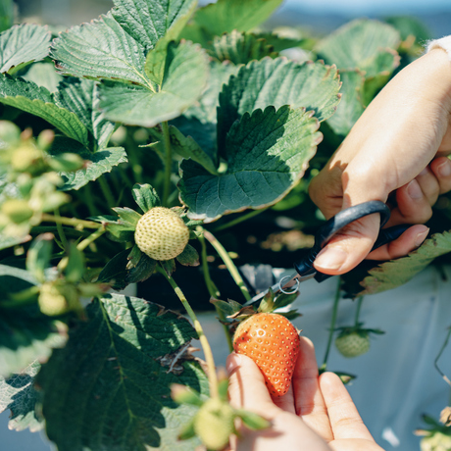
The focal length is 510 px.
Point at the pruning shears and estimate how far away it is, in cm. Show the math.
Position in the image: (325, 237)
Edge pixels: (247, 304), (388, 208)
Size in pixels = sqrt((388 - 247)^2 + (304 - 208)^2) = 171 px
Real size: about 10.4 cm
Distance = focal length * real size / size in pixels = 510 * 10.4 / 171 = 31.0 cm
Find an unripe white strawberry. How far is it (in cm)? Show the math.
Position in the image: (161, 233)
Edge pixels: (139, 220), (184, 247)
Size in pixels = sqrt((184 - 139)^2 + (247 - 220)^2) = 52 px
Real size: about 2.8 cm
Distance = focal length * real size / size in pixels = 510 * 2.8 / 52 = 27.5 cm
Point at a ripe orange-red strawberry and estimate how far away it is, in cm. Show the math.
Position in the image: (270, 348)
Edge pixels: (254, 315), (288, 389)
Size in pixels = sqrt((288 - 254)^2 + (389 - 315)^2) = 81 px
Real size: about 4.6 cm
Distance = focal length * real size / size in pixels = 510 * 4.6 / 81 = 29.0 cm
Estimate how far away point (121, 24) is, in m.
0.30
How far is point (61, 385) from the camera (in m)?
0.25
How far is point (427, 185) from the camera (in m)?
0.38
